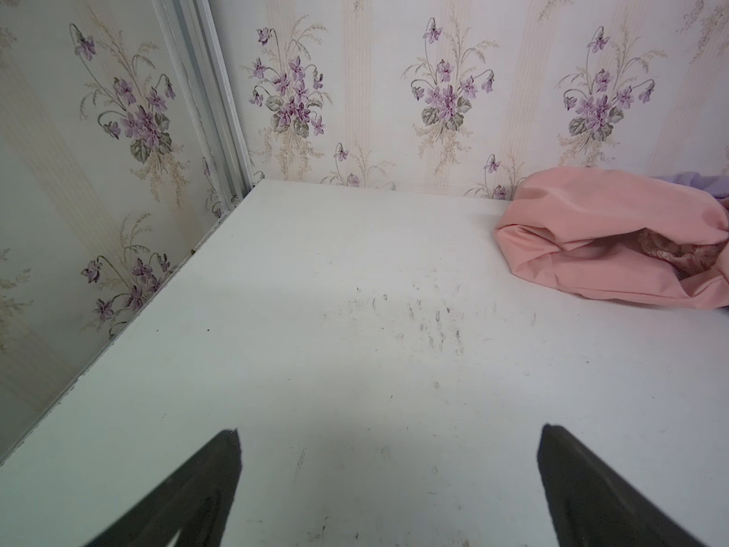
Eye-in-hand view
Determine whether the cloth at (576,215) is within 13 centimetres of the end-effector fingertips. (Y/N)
N
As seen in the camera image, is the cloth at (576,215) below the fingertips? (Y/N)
N
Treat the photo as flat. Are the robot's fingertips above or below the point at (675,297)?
below
